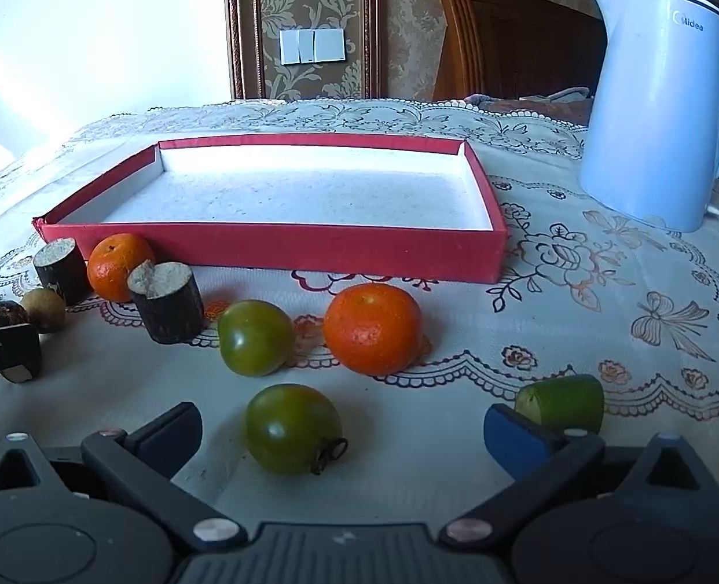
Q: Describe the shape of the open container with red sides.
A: It is a shallow rectangle with low sides.
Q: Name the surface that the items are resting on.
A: A patterned white tablecloth
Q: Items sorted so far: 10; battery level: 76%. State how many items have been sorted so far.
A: 10 items have been sorted so far.
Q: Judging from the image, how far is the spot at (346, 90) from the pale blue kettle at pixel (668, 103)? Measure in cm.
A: 91.2 cm
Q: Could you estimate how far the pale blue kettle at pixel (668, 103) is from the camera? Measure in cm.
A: 28.3 cm
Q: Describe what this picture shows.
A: A gripper faces a cloth-covered table holding orange and green fruit, dark-skinned cut pieces, an open red-sided box and a light blue kettle.
